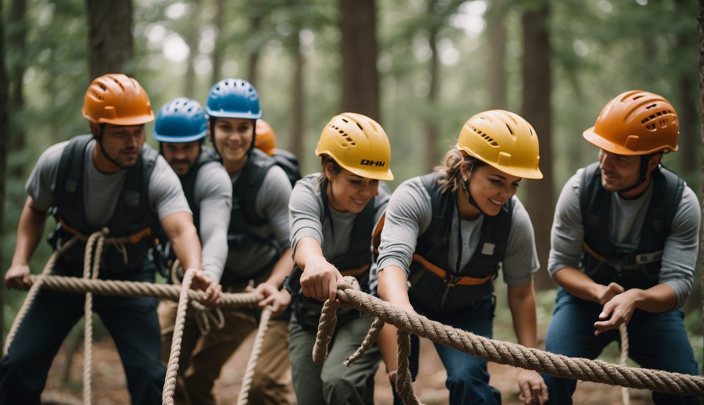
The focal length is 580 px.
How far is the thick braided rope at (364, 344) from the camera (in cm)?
273.2
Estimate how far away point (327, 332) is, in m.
2.799
